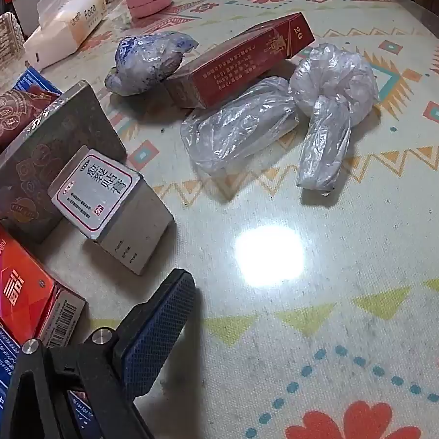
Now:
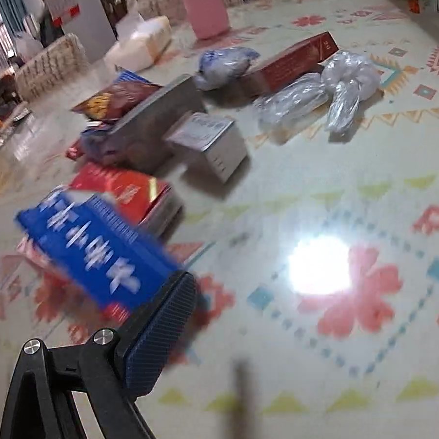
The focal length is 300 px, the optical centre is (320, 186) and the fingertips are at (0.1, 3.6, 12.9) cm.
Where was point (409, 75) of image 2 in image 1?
[412, 84]
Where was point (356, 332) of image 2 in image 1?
out of view
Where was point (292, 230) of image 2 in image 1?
[253, 379]
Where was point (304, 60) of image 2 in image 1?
[264, 54]
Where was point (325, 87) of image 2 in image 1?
[294, 102]
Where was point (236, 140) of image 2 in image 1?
[149, 207]
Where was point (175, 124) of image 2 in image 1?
[64, 170]
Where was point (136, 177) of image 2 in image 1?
[21, 258]
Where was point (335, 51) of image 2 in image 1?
[310, 43]
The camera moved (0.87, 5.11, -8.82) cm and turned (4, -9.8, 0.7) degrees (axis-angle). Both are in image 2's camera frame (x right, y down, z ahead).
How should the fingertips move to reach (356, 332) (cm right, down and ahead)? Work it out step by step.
Same point in image 1: out of view, so can't triangulate
Depth ~ 13.4 cm
Right of the camera ~ 1.8 cm
Down from the camera ~ 7.2 cm
Offset = (right, down, depth) - fingertips = (1.8, 7.2, 13.4) - (0.1, 3.6, 12.9) = (1.7, 3.6, 0.5) cm
Between the fingers? no
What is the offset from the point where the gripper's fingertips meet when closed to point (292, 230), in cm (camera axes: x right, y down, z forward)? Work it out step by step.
Same point in image 1: (253, 379)
Lens distortion: too large to triangulate
Depth ~ 17.9 cm
Right of the camera = (x - centre x) * depth / focal length = (292 - 320) * 17.9 / 300 = -1.7 cm
Down from the camera = (y - centre y) * depth / focal length = (230 - 186) * 17.9 / 300 = 2.6 cm
Offset = (right, down, depth) - fingertips = (-1.7, 2.6, 17.9) - (0.1, 3.6, 12.9) = (-1.8, -1.0, 5.0) cm
Between the fingers? no
